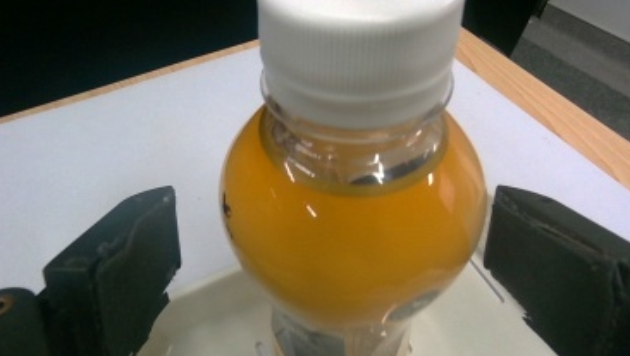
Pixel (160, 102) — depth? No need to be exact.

30 centimetres.

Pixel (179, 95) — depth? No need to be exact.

31 centimetres.

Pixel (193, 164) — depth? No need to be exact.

26 centimetres.

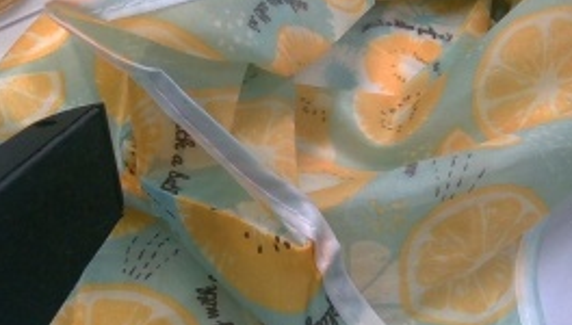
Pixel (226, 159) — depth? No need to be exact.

11 centimetres.

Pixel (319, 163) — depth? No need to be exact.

17 centimetres.

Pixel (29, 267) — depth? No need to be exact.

6 centimetres.

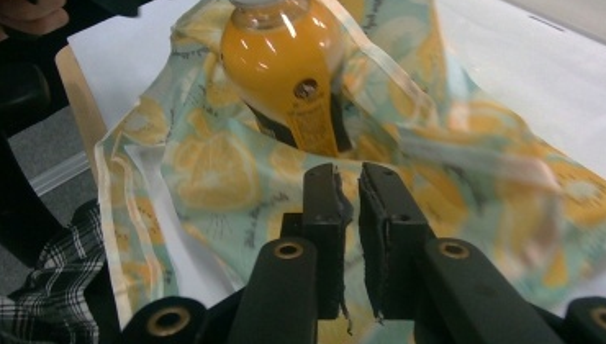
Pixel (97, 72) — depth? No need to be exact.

41 centimetres.

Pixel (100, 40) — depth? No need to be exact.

45 centimetres.

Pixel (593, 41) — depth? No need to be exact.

29 centimetres.

